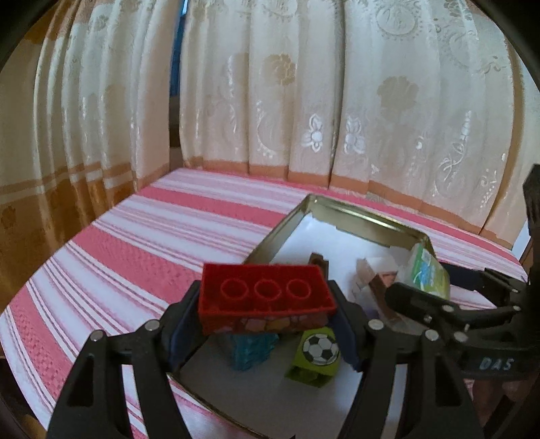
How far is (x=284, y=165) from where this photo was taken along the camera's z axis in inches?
17.94

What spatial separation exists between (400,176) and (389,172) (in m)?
0.028

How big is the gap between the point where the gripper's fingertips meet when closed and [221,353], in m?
0.069

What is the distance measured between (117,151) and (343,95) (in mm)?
601

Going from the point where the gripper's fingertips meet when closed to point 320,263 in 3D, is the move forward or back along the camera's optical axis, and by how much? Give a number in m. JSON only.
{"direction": "forward", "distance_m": 0.086}

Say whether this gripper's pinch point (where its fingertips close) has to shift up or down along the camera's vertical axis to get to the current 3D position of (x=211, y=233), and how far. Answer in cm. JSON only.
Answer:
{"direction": "up", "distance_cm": 3.2}

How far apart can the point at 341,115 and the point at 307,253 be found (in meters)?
0.290

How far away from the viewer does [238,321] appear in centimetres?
8.2

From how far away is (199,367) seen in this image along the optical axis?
0.407 feet

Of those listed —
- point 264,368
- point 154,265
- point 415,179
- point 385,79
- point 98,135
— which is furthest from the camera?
point 98,135

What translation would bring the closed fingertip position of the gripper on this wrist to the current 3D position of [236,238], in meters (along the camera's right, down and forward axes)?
(-0.038, -0.025, 0.147)

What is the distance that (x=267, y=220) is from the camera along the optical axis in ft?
1.052

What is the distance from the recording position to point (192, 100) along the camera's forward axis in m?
0.406

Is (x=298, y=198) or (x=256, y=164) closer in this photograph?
(x=298, y=198)

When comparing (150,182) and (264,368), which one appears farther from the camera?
(150,182)

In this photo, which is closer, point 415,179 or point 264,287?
point 264,287

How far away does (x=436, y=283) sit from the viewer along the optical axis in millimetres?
113

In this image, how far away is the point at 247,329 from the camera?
3.35 inches

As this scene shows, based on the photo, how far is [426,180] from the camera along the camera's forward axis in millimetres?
360

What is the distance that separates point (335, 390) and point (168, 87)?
0.600 m

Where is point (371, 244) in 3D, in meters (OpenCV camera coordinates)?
(0.161, 0.020, 0.279)

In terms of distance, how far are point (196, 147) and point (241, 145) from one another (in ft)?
0.420

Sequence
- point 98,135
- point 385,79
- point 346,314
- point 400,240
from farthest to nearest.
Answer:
point 98,135, point 385,79, point 400,240, point 346,314

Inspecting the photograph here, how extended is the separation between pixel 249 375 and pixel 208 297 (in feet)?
0.274

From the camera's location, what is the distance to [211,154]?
47.9 centimetres

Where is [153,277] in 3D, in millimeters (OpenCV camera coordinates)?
(-124, 52, 204)

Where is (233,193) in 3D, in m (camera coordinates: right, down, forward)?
(-0.061, -0.074, 0.395)
